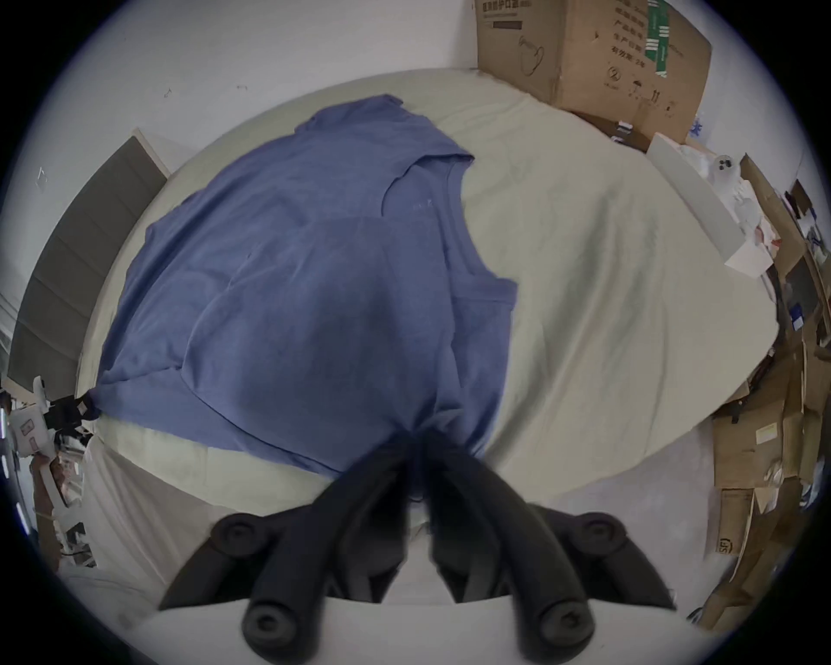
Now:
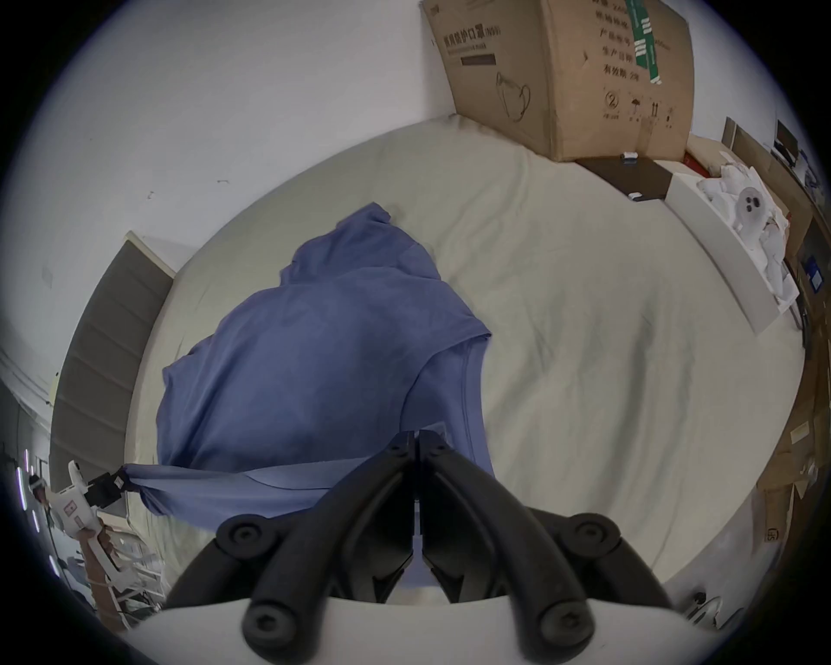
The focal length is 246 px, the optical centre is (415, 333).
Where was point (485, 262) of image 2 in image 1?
[477, 131]
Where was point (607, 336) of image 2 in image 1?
[575, 183]
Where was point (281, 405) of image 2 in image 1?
[270, 199]
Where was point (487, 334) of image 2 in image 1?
[469, 156]
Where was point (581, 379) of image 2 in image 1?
[551, 195]
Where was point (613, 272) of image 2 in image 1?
[584, 159]
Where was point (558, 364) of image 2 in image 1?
[530, 182]
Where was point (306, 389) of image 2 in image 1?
[298, 187]
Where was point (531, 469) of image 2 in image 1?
[506, 235]
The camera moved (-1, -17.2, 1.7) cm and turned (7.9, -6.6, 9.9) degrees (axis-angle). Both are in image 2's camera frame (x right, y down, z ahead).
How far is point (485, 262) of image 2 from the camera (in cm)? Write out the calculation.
Match in image 1: (477, 131)
Lens distortion: too large to triangulate
Estimated depth ≈ 26.8 cm
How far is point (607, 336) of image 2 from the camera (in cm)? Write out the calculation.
Match in image 1: (575, 183)
Lens distortion: too large to triangulate
Estimated depth ≈ 18.8 cm
